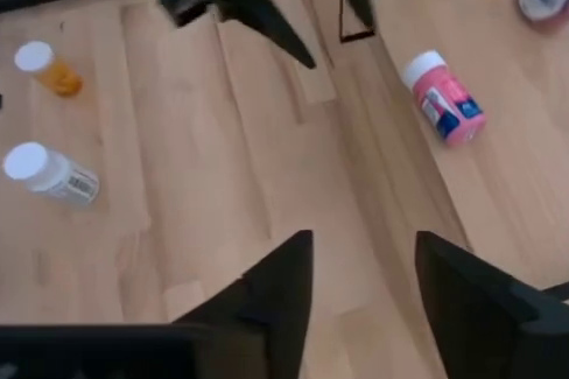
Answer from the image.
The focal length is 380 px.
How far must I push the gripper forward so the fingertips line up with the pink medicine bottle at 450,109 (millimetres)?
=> I'd say 214mm.
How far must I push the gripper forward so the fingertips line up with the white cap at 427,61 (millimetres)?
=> I'd say 242mm.
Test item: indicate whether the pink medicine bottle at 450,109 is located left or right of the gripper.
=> Right, no doubt.
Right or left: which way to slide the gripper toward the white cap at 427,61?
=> My answer: right.
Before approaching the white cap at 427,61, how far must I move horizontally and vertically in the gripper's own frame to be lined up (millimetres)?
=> It's 69mm right and 38mm up in the gripper's frame.
